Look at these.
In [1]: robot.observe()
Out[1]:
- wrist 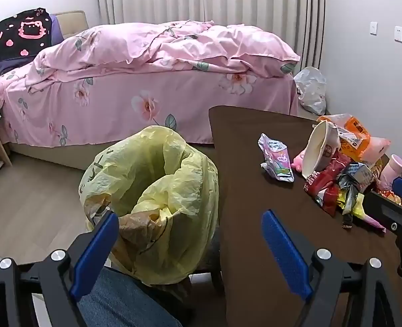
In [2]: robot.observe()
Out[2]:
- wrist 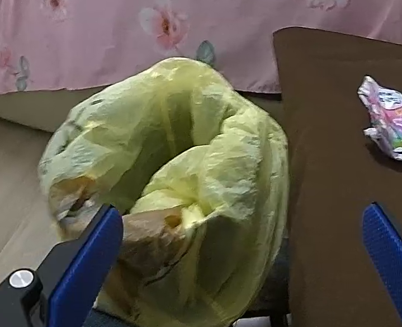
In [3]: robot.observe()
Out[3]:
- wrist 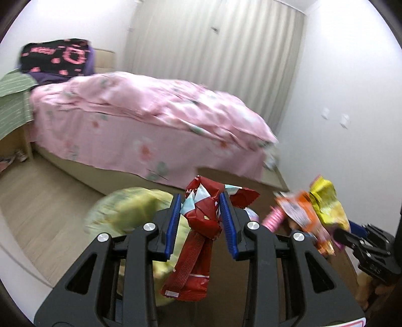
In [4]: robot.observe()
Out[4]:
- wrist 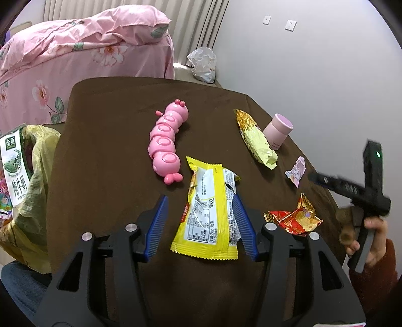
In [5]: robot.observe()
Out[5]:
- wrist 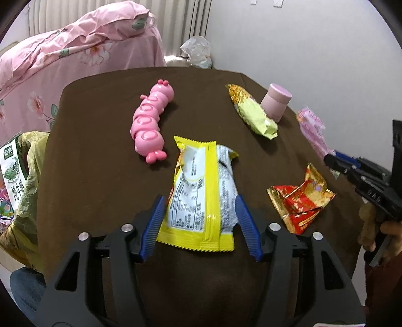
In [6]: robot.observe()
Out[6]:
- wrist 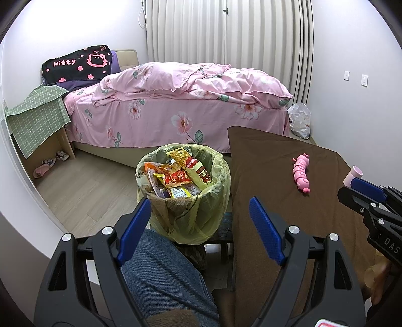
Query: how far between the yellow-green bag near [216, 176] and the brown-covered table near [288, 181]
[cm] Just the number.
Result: 17.9
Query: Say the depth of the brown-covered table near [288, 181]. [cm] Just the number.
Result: 31.9
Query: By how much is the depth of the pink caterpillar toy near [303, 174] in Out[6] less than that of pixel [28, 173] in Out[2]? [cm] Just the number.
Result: 69.6
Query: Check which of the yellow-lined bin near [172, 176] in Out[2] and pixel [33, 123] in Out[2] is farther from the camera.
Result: pixel [33, 123] in Out[2]
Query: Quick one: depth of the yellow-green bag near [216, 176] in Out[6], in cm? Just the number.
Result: 37.3
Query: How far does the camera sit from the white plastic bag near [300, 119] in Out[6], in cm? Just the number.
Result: 154.2
